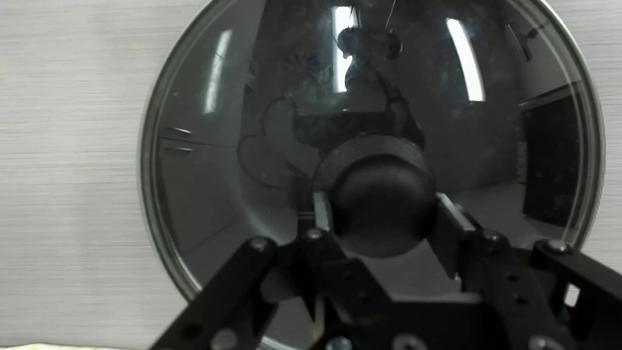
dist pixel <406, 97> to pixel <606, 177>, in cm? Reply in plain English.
Between pixel <406, 97> and pixel <606, 177>, the distance is 23.8 cm.
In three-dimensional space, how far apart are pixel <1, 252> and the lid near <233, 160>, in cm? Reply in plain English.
The lid near <233, 160> lies at a distance from pixel <1, 252> of about 30.2 cm.
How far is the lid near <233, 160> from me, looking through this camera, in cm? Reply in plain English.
The range from the camera to the lid near <233, 160> is 20.6 cm.
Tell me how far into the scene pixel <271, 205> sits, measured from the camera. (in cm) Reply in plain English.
Pixel <271, 205> sits 20.8 cm from the camera.
